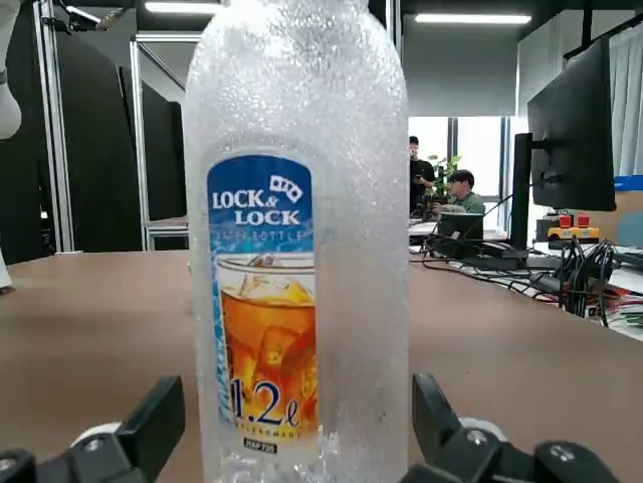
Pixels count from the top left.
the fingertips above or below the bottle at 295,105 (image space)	Below.
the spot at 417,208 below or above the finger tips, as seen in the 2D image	Above.
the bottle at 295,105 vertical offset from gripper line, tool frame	Up: 10.1 centimeters.
